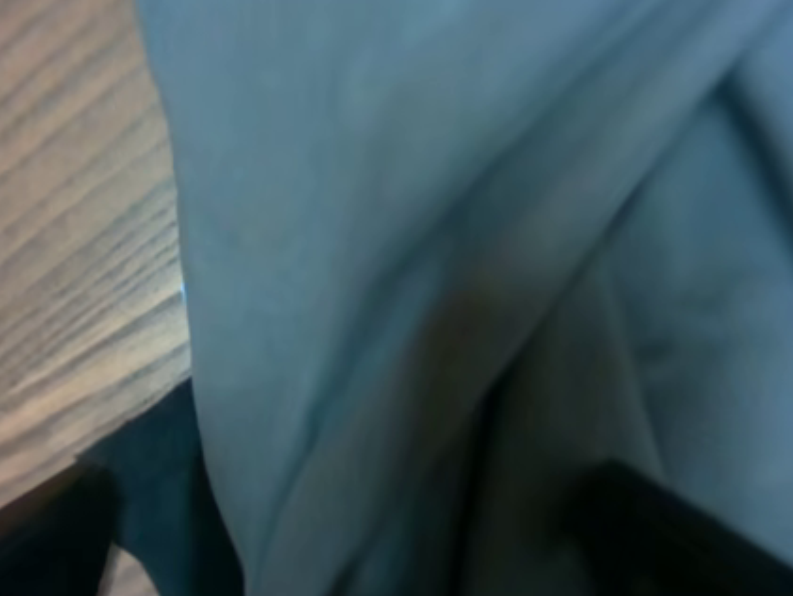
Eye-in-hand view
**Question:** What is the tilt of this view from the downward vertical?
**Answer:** About 2°

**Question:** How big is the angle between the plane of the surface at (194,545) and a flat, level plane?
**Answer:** About 3°

